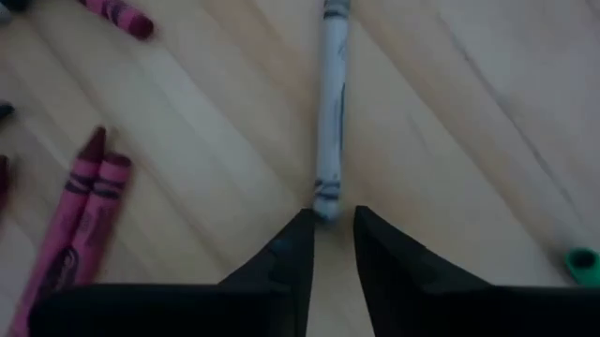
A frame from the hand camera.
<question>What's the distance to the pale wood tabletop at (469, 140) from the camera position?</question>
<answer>About 4.2 in</answer>
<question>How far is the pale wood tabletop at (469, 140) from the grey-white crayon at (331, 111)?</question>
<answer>About 2.0 in</answer>
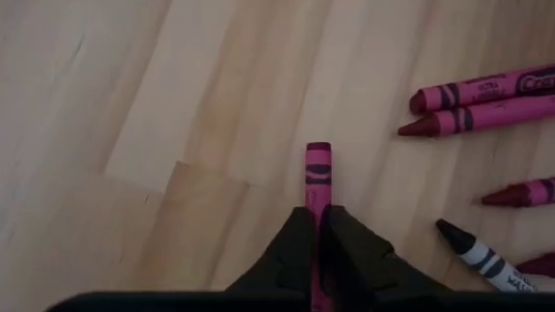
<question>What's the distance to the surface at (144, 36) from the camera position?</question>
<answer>About 4.6 in</answer>
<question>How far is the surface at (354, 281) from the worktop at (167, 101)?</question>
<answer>About 3.3 in</answer>
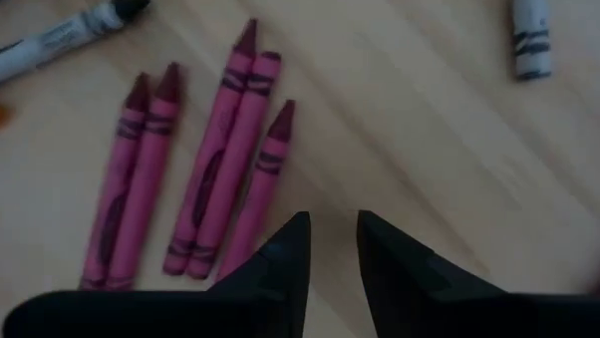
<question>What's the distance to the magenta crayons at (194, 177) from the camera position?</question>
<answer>About 4.4 in</answer>
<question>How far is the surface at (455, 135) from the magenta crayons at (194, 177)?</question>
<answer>About 3.5 in</answer>
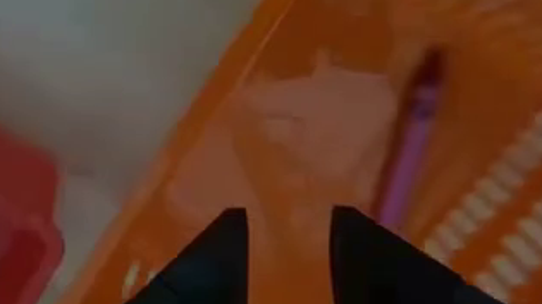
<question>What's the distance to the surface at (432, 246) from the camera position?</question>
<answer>About 7.8 in</answer>
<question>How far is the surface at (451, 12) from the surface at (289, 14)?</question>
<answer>About 1.9 in</answer>
